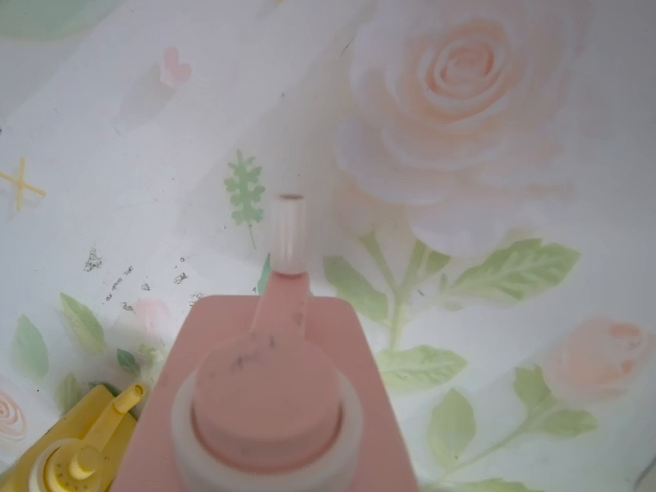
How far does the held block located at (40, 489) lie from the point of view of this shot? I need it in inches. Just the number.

5.6

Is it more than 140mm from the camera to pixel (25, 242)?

Yes

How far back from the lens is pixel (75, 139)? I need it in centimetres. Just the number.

17.5

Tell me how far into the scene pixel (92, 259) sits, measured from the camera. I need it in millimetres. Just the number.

191

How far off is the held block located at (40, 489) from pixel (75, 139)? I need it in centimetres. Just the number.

17.6

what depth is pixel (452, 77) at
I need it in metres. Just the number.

0.173

